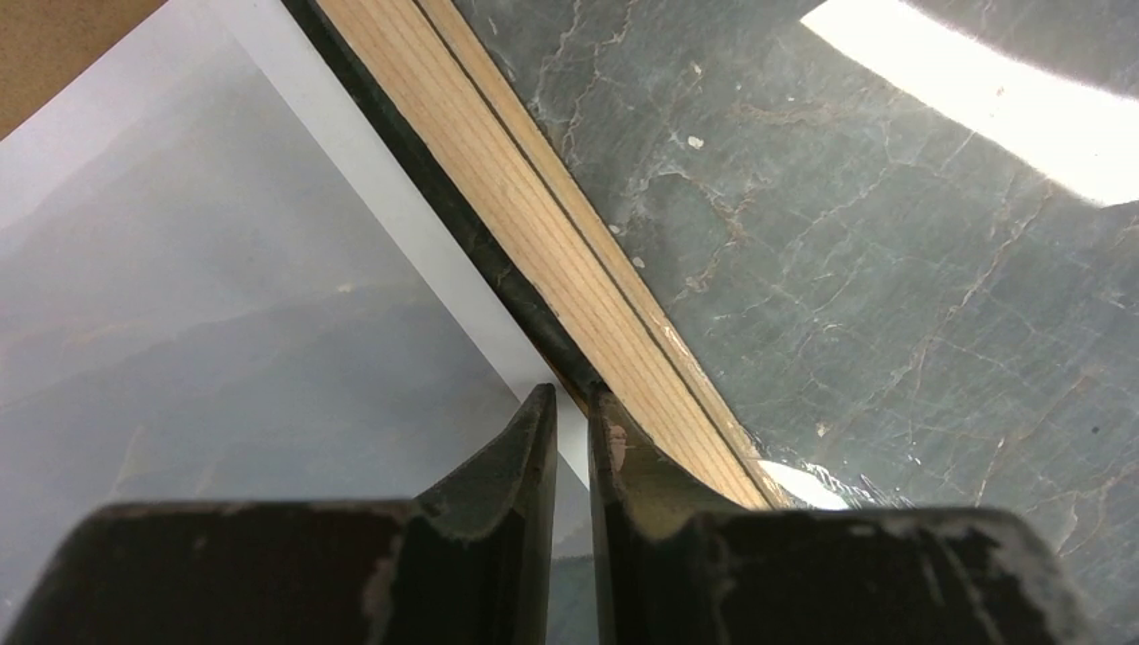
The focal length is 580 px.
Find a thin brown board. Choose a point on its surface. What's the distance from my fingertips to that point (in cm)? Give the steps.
Where the fingertips would meet: pixel (570, 397), depth ~ 14.9 cm
Thin brown board: pixel (408, 36), depth ~ 12.3 cm
Ahead = object depth - fingertip depth = 12.3 - 14.9 = -2.6 cm
Right of the fingertips ~ -3.4 cm
Down from the fingertips ~ -8.0 cm
Distance = sqrt(ahead**2 + right**2 + down**2) = sqrt((-2.6)**2 + (-3.4)**2 + (-8.0)**2) = 9.1 cm
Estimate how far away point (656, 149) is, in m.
0.135
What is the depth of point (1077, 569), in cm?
19.0
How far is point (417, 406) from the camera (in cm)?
15.3
